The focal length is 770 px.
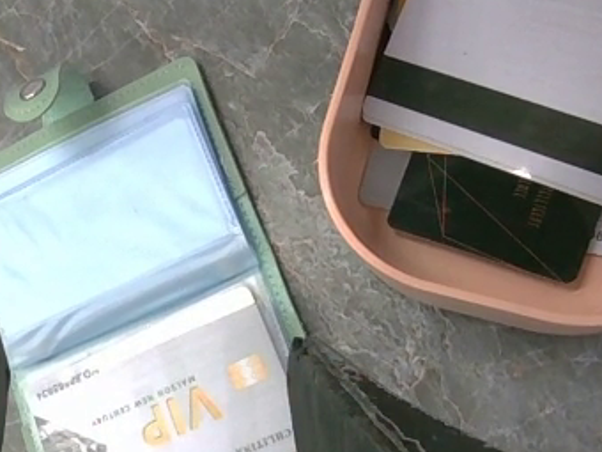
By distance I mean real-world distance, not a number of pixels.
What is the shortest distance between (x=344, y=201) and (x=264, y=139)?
4.7 centimetres

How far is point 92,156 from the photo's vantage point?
0.27 metres

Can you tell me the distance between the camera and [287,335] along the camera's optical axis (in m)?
0.24

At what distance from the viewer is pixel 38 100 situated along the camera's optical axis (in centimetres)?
24.5

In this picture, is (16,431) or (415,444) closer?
(415,444)

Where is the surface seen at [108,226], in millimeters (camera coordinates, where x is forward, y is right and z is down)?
(257, -66, 0)

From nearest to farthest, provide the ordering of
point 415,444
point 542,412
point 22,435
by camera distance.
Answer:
point 415,444
point 542,412
point 22,435

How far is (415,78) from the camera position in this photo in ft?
0.79

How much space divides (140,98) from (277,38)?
5.2 cm

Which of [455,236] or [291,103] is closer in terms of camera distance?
[455,236]

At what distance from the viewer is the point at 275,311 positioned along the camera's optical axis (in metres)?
0.24

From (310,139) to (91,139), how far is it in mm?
78

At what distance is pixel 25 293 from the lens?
10.07 inches

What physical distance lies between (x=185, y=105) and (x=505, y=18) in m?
0.10

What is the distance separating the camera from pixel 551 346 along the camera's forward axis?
234 mm

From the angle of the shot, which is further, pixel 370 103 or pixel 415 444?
pixel 370 103

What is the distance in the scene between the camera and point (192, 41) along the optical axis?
10.99 inches

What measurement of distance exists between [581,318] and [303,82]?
0.12 m

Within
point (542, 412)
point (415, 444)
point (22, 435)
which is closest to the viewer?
point (415, 444)

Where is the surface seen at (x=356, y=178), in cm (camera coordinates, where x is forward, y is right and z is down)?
(24.3, 1.6, -1.4)

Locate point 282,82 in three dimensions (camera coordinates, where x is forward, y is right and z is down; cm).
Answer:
(26.9, -0.8, -4.9)

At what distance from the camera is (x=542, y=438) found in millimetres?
228

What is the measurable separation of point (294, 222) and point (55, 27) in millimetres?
126
